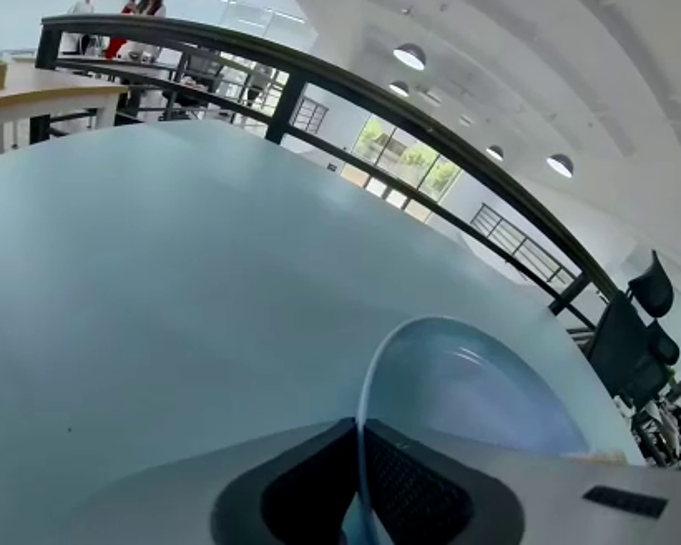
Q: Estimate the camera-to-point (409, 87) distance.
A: About 5.193 m.
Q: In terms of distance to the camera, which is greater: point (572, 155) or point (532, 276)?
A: Point (572, 155).
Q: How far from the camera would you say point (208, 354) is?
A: About 0.121 m.
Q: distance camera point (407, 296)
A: About 0.274 m.
